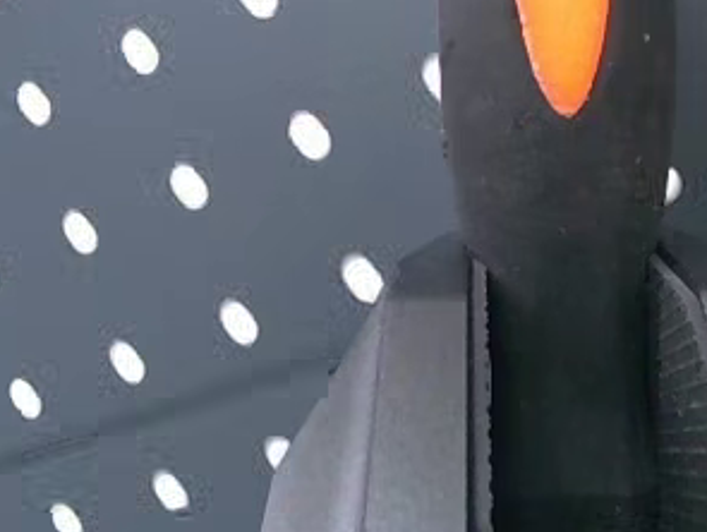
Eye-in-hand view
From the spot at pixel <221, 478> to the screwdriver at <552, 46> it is 4 in.
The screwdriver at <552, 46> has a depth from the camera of 3 in.
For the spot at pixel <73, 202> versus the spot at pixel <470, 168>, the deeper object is the spot at pixel <73, 202>.
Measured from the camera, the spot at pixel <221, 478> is 6 in away.
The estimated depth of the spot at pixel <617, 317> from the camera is 3 in.
